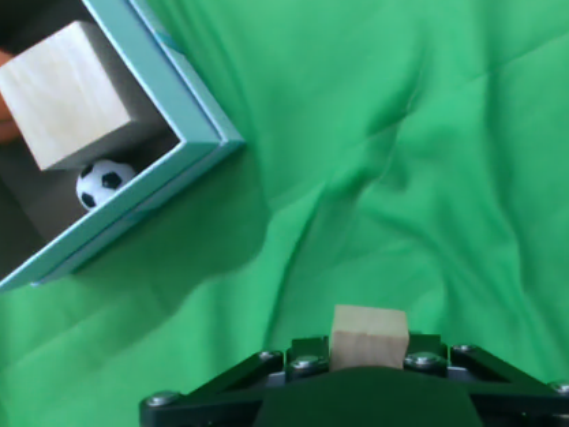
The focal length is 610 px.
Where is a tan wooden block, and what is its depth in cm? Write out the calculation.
Pixel: (82, 111)
Edge pixels: (41, 43), (108, 155)
Size in pixels = sqrt((108 - 41)^2 + (155 - 43)^2) = 131 px
True size ≈ 6.8 cm
Depth = focal length * true size / size in pixels = 610 * 6.8 / 131 = 31.7 cm
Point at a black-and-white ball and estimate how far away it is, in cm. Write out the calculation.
Pixel: (107, 175)
Edge pixels: (79, 200), (118, 164)
Size in pixels = sqrt((118 - 79)^2 + (200 - 164)^2) = 53 px
True size ≈ 3.0 cm
Depth = focal length * true size / size in pixels = 610 * 3.0 / 53 = 34.5 cm
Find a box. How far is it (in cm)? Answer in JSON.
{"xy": [19, 233], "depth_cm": 38.3}
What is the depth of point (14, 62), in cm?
33.0
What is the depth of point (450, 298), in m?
0.367
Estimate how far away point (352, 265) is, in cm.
37.4
